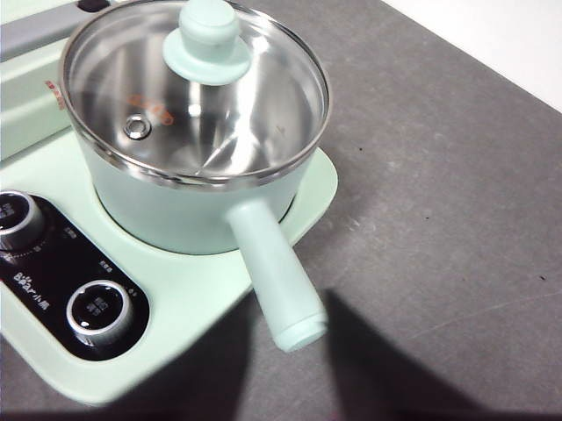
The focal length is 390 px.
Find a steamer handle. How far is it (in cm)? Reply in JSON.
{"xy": [275, 279], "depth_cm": 20.8}
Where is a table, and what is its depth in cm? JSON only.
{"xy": [457, 262], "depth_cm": 38.8}
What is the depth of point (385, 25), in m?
0.59
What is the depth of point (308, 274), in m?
0.35
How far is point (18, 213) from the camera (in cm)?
24.1
